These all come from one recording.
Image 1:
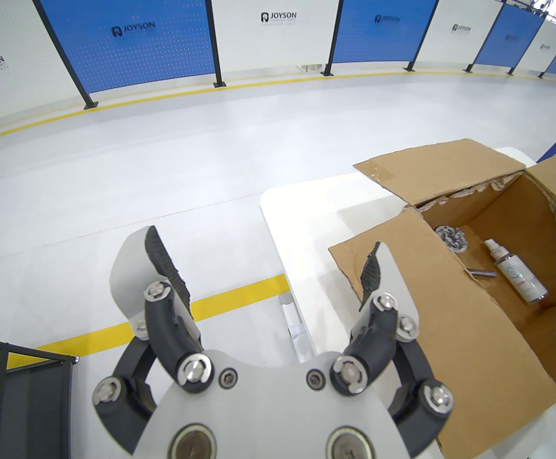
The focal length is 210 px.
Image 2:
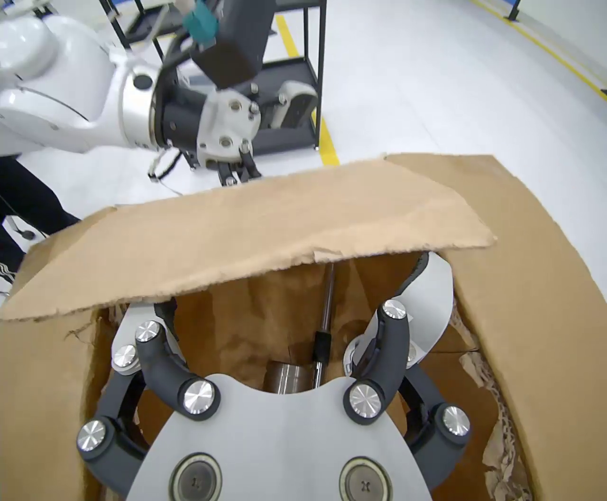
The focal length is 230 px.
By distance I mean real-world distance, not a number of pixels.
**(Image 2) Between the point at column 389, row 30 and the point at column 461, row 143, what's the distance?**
I get 5.0ft.

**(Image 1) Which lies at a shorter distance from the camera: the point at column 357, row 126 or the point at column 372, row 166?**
The point at column 372, row 166, I think.

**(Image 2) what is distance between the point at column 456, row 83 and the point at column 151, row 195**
That's roughly 7.3ft.

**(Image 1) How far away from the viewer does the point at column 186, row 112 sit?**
It's 6.6ft away.

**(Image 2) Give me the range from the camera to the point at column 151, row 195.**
I'd say 4.1ft.

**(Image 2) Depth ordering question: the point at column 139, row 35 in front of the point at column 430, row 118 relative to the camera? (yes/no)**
yes

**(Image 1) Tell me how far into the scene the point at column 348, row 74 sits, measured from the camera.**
Around 8.9ft.

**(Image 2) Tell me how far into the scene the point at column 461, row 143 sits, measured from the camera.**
Close to 4.2ft.

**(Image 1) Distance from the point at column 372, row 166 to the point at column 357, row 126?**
About 6.5ft.

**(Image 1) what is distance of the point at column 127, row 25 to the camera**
5.7ft.

